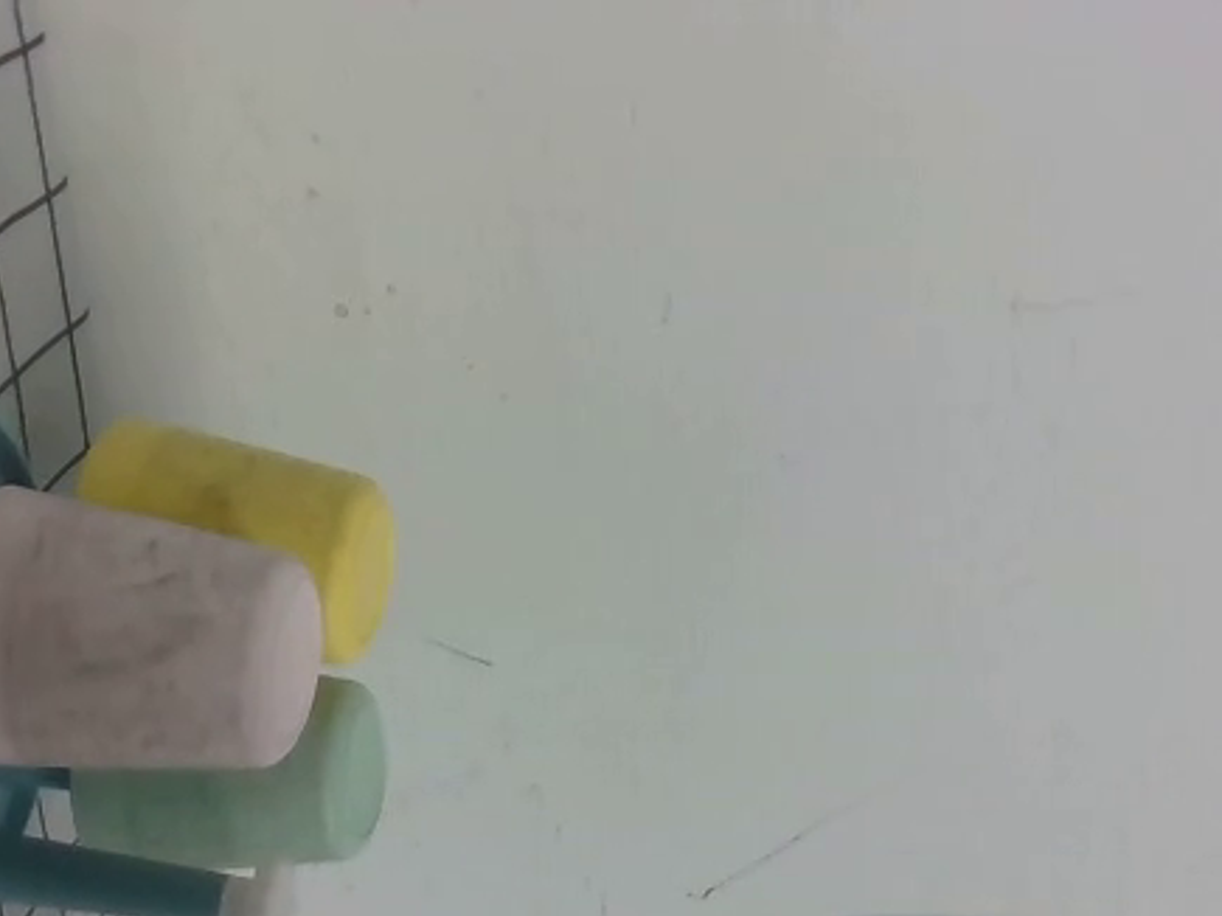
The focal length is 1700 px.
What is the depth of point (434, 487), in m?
0.677
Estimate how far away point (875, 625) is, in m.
0.660
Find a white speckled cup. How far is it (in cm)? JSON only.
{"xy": [127, 633], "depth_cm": 45.2}
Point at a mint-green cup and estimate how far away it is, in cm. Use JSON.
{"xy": [271, 788], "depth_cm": 53.1}
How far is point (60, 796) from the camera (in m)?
0.680
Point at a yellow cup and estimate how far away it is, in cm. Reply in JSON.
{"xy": [271, 521], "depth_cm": 52.4}
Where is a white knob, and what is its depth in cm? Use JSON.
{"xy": [271, 914], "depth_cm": 50.6}
